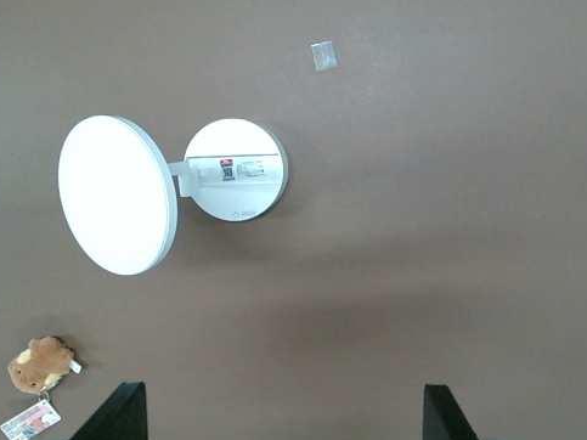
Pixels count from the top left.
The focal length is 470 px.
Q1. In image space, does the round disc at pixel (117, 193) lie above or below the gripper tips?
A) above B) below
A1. A

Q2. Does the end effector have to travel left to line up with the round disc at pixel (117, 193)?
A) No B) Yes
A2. B

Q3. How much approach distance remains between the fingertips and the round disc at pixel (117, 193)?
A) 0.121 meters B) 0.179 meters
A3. B

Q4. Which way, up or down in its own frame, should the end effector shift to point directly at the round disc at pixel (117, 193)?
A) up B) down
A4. A

